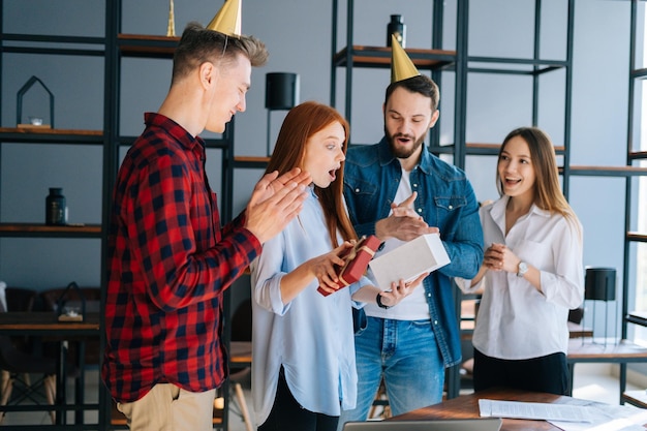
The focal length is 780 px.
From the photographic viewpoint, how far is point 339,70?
23.4 feet

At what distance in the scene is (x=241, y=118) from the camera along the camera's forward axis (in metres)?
7.09

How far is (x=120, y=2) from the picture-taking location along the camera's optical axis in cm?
372

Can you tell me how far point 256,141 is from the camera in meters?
7.10

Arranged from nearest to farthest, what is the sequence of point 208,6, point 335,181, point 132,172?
point 132,172 → point 335,181 → point 208,6

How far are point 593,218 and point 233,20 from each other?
6.31 meters

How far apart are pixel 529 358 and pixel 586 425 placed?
74 cm

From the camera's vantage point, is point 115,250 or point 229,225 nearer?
point 115,250

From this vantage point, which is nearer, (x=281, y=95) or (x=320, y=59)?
(x=281, y=95)

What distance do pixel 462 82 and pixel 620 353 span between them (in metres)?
1.57

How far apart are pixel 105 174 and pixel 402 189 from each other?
1606mm

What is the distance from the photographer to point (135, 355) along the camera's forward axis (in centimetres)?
167

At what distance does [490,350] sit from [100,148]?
5.11 m

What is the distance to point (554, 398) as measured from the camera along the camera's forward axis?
2309 millimetres

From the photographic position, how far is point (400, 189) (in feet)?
8.89

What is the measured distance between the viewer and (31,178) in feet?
22.3

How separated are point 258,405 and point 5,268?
528 cm

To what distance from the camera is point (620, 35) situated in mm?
7633

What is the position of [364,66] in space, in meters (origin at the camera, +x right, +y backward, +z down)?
(0.22, -4.18, -0.79)

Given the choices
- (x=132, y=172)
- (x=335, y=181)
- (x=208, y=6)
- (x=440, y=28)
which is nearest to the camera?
(x=132, y=172)

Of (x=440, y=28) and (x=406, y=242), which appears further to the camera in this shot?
(x=440, y=28)

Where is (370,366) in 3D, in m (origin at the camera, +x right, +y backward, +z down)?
(0.15, -2.56, 0.49)

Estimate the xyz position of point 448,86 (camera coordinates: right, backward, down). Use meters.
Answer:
(1.17, -7.36, -1.21)
